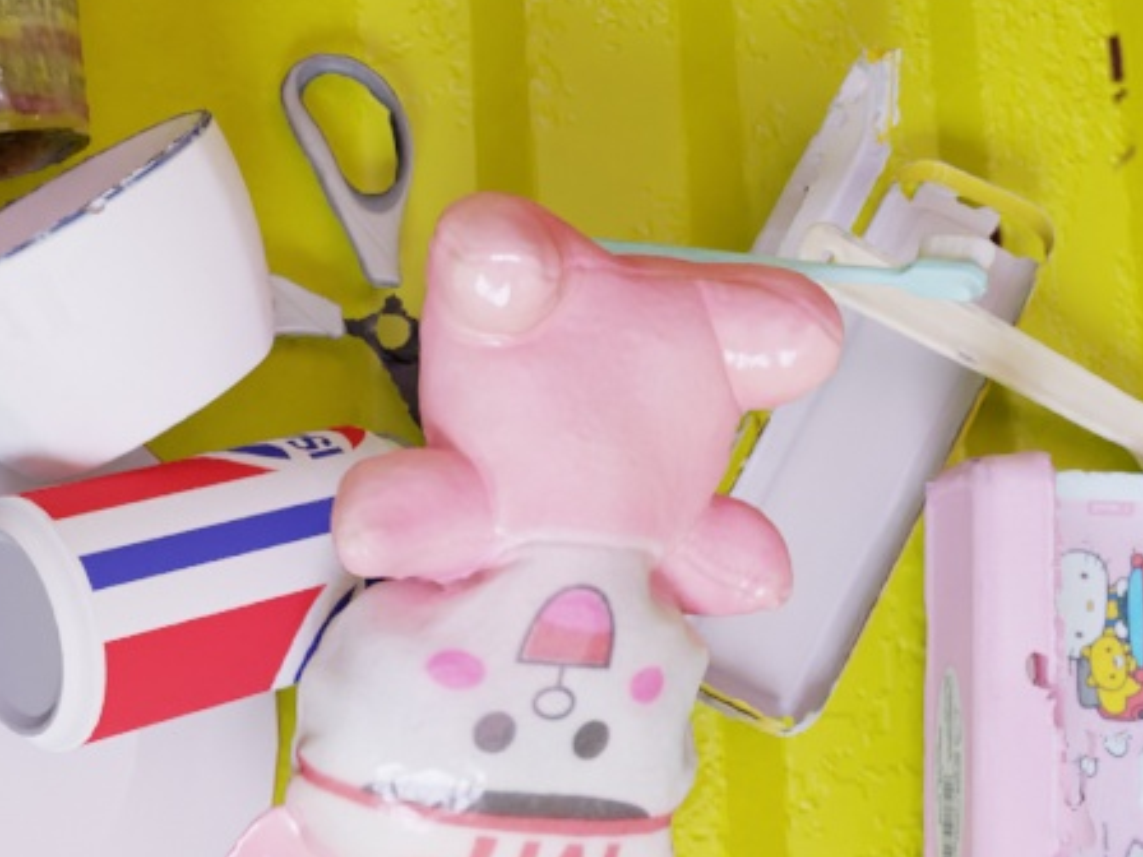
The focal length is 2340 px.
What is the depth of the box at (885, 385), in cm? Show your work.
Opposite edges: (964, 172), (707, 694)
True span ≈ 18.4 cm
Span in the image = sqrt((964 - 707)^2 + (694 - 172)^2) = 582 px
Depth = focal length * true span / span in the image = 2340 * 18.4 / 582 = 74.0 cm
